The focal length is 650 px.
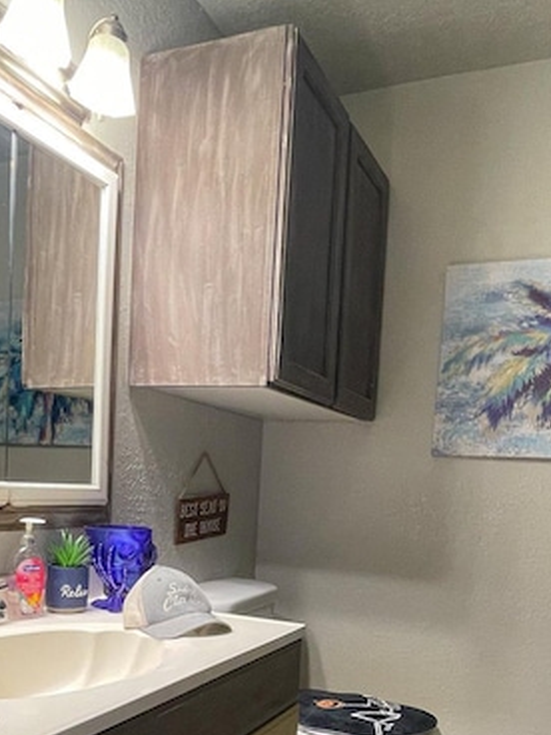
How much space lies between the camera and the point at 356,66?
2205 mm

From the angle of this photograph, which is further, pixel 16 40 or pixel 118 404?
pixel 118 404

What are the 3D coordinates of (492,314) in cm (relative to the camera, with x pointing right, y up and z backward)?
(65, 12, -201)

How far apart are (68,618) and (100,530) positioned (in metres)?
0.23

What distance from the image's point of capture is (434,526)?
197 centimetres

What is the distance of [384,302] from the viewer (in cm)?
217

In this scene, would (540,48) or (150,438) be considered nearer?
(150,438)

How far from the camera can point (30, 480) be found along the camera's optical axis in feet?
4.41

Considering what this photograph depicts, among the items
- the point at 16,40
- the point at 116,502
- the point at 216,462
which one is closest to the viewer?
the point at 16,40

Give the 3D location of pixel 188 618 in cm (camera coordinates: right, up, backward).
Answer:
(-16, -46, -112)

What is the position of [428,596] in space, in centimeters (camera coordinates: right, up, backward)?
(49, -73, -193)

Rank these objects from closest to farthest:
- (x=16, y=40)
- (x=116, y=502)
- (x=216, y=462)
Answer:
(x=16, y=40) → (x=116, y=502) → (x=216, y=462)

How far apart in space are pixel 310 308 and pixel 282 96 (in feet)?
1.44

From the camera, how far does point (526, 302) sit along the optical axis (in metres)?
1.97

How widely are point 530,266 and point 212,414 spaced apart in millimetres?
1018

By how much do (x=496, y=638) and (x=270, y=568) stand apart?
78cm

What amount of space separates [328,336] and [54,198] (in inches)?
27.7

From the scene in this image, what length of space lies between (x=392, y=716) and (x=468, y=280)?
1.29 m

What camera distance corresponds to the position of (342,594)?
204 cm

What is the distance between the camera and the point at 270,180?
1577 millimetres

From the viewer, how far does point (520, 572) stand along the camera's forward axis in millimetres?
1832

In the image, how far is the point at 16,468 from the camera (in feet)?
4.33

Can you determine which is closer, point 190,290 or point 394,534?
point 190,290
